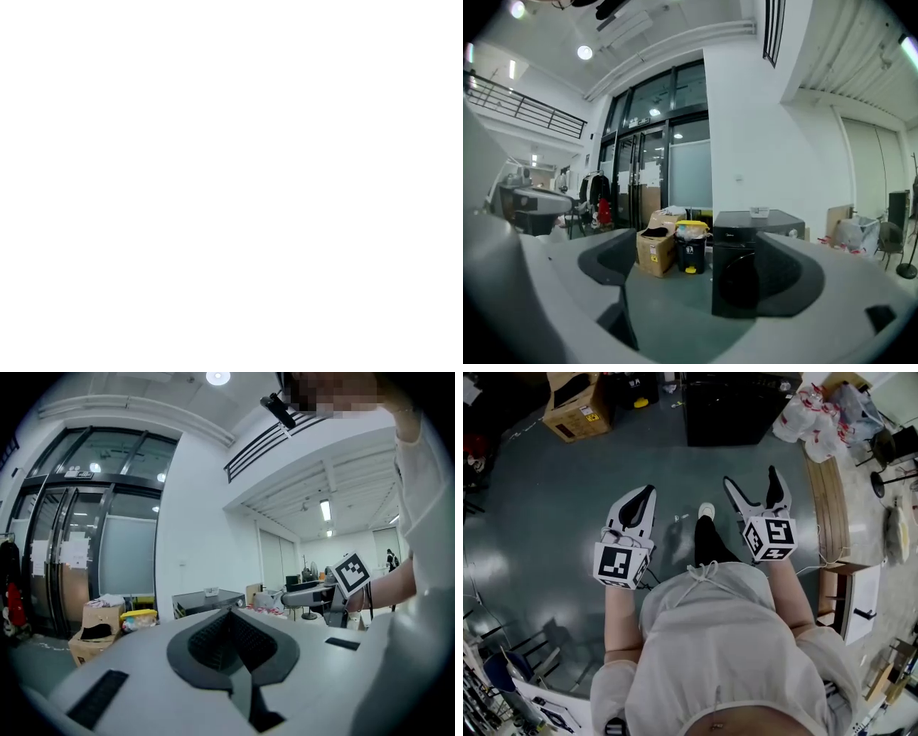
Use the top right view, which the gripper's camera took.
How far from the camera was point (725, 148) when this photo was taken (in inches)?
60.40

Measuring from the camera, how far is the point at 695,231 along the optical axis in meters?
1.277

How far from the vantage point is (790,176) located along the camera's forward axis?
3.947 ft

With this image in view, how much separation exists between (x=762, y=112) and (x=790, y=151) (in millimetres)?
708

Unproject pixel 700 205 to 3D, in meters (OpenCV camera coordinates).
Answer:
(0.172, 0.429, 1.984)

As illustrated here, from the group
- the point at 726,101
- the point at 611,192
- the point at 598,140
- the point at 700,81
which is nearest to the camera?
the point at 726,101

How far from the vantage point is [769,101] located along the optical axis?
4.256ft

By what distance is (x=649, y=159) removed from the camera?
2.386 meters

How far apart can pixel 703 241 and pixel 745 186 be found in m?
0.885

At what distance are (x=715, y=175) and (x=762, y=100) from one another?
4.714ft

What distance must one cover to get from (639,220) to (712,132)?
2.312 m

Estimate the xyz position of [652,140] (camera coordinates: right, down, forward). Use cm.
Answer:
(-85.5, -92.7, 240.4)

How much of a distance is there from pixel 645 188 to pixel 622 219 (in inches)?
43.89

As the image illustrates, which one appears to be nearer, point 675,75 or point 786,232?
point 786,232

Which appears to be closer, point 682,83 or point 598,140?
point 682,83

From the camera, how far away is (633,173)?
2497mm

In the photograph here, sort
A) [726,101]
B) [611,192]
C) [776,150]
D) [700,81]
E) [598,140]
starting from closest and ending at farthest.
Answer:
1. [776,150]
2. [726,101]
3. [700,81]
4. [611,192]
5. [598,140]

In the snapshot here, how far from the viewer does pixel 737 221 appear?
29.27 inches

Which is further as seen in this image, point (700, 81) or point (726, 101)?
point (700, 81)

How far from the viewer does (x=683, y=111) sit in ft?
6.812

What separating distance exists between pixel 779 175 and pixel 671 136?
82.13 inches

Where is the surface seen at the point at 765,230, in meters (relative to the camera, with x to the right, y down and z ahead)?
(0.435, 0.286, 0.558)

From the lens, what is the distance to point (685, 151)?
2.140 metres
